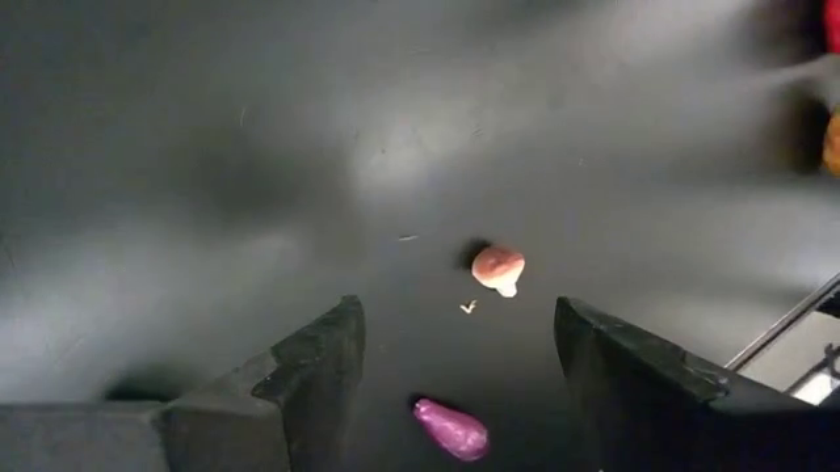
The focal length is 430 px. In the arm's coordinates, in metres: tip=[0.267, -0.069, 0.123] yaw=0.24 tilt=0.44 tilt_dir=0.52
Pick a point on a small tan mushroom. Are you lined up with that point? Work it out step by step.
Small tan mushroom: at (499, 268)
Spot straight below the gripper: (342, 225)
Offset right in the picture ~ 0.083 m
Offset up in the picture ~ -0.027 m
Picture right, in the arm's axes = (cos(yaw), sin(yaw)) = (cos(0.24), sin(0.24)) = (0.971, 0.238)
Picture up, in the arm's axes = (-sin(yaw), cos(yaw)) = (-0.238, 0.971)
Move = offset right * picture right + offset up * picture up = 0.083 * (0.971, 0.238) + (-0.027) * (-0.238, 0.971) = (0.087, -0.006) m
New position = tip + move = (0.267, -0.069) + (0.087, -0.006) = (0.354, -0.075) m
Distance to move = sqrt(0.087**2 + (-0.006)**2) = 0.087 m
Lined up (within 0.02 m)? 0.087 >= 0.02, so no
